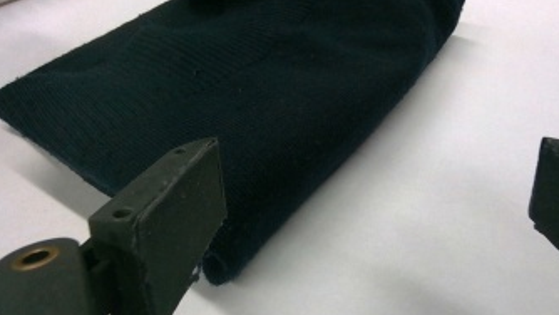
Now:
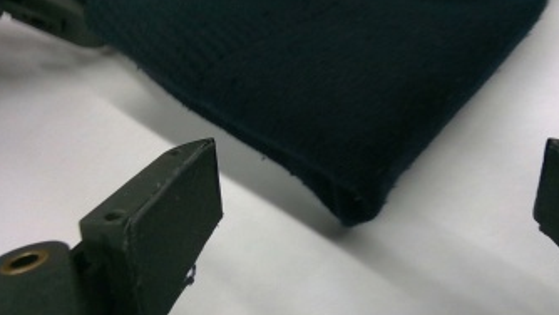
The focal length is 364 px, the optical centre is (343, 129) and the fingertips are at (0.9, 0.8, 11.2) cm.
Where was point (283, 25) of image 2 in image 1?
[172, 98]
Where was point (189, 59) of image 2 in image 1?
[76, 137]
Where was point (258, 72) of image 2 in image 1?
[133, 144]
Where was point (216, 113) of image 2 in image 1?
[98, 182]
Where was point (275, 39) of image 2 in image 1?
[159, 111]
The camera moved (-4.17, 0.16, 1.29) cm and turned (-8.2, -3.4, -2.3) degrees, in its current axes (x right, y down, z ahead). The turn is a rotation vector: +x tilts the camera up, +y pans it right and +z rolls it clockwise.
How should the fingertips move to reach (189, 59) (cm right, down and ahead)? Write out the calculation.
Same point in image 1: (76, 137)
Lens distortion: small
Without the rotation = (76, 137) rotated by (8.2, 3.4, 2.3) degrees = (107, 75)
Shift in x = 107 - 189 = -82 px
Pixels from centre = 107 - 343 = -236 px
Depth = (focal length * move right - pixels from centre * move ahead) / shift = (364 * (-4.17) - (-236) * 1.29) / (-82) = (-1517.88 - (-304.44)) / (-82) = -1213.44 / (-82) = 14.8 cm
Right of the camera = (x - centre x) * depth / focal length = (189 - 343) * 14.8 / 364 = -6.3 cm
Down from the camera = (y - centre y) * depth / focal length = (59 - 129) * 14.8 / 364 = -2.8 cm
From the fingertips = (right, down, depth) - fingertips = (-6.3, -2.8, 14.8) - (0.9, 0.8, 11.2) = (-7.2, -3.6, 3.6) cm
Between the fingers? no
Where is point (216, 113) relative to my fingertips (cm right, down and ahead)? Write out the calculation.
Same point in image 1: (98, 182)
Lens distortion: small
Without the rotation = (98, 182) rotated by (8.2, 3.4, 2.3) degrees = (129, 120)
Shift in x = 129 - 216 = -87 px
Pixels from centre = 129 - 343 = -214 px
Depth = (focal length * move right - pixels from centre * move ahead) / shift = (364 * (-4.17) - (-214) * 1.29) / (-87) = (-1517.88 - (-276.06)) / (-87) = -1241.82 / (-87) = 14.3 cm
Right of the camera = (x - centre x) * depth / focal length = (216 - 343) * 14.3 / 364 = -5.0 cm
Down from the camera = (y - centre y) * depth / focal length = (113 - 129) * 14.3 / 364 = -0.6 cm
From the fingertips = (right, down, depth) - fingertips = (-5.0, -0.6, 14.3) - (0.9, 0.8, 11.2) = (-5.9, -1.4, 3.1) cm
Between the fingers? no
